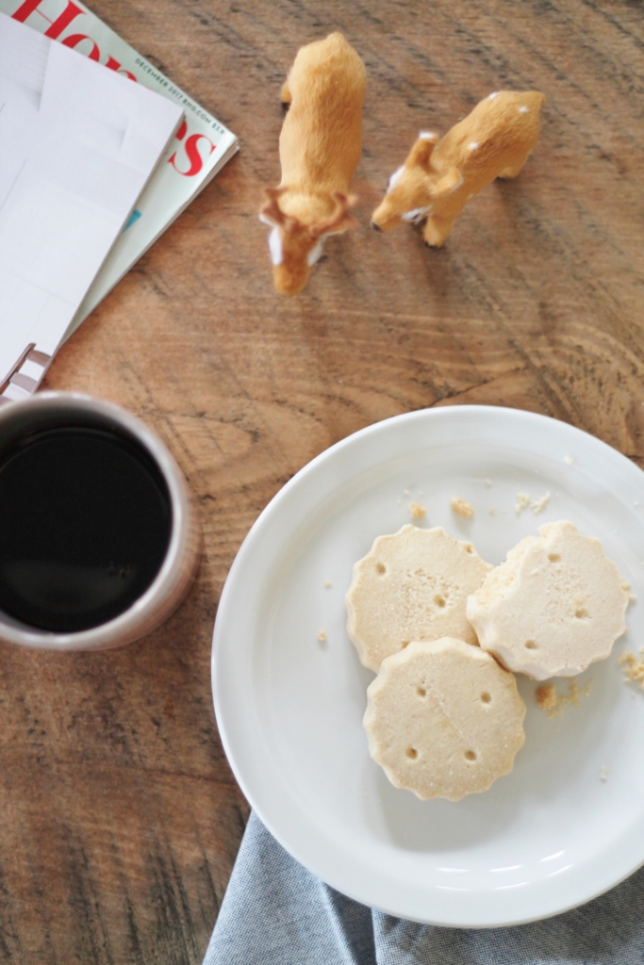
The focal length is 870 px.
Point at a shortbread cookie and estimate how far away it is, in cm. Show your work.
Location: (551, 604)
Edges: (490, 650), (608, 560)
Apparent size = sqrt((608 - 490)**2 + (650 - 560)**2) = 148 px
Actual size ~ 5.6 cm
Distance = focal length * actual size / apparent size = 870 * 5.6 / 148 = 32.9 cm
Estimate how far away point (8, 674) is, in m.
0.36
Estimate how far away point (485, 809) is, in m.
0.34
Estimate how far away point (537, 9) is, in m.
0.35
